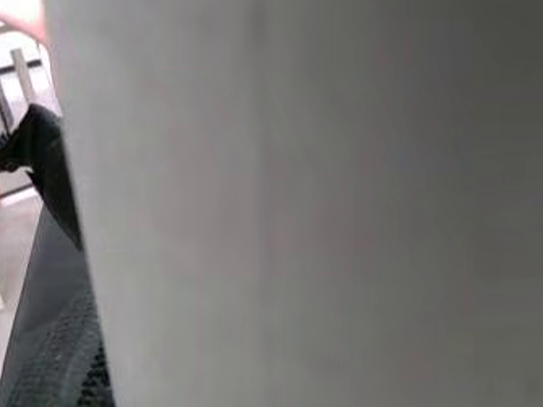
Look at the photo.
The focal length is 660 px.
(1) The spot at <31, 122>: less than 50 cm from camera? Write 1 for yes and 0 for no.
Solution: 1
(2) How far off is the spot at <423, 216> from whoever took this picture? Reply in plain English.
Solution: Depth: 4.8 cm.
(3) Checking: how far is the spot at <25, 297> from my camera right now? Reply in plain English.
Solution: Depth: 37.6 cm.
